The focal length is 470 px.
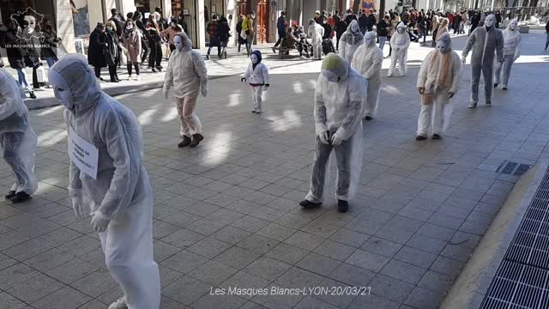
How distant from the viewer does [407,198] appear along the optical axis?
5742 mm

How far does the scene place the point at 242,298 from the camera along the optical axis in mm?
3783

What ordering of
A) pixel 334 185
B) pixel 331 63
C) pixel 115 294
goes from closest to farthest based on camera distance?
pixel 115 294 → pixel 331 63 → pixel 334 185

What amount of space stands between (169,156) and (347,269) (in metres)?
3.97

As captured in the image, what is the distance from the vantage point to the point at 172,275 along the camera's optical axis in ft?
13.3

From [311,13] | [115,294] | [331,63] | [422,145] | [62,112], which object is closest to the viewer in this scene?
[115,294]

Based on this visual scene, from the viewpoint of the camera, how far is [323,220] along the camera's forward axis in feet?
17.0

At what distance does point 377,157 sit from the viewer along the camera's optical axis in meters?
7.32

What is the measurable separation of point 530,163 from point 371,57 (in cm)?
356

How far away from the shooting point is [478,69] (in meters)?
10.5

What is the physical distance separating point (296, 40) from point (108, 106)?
1841 cm

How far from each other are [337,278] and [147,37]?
13132 millimetres

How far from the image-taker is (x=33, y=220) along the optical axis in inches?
201

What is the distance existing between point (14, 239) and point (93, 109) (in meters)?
2.58

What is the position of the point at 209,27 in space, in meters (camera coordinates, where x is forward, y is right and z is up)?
(18.64, -2.59, 5.05)

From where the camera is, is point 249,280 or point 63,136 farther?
point 63,136

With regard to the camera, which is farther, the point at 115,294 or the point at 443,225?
the point at 443,225

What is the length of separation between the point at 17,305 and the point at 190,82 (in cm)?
450

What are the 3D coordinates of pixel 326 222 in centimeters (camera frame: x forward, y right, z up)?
(512, 57, -75)

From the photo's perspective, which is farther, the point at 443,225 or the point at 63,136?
the point at 63,136

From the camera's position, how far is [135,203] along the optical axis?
310 cm

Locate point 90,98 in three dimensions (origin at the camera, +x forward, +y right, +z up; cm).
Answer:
(286, -113, 34)

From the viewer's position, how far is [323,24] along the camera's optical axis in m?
22.3
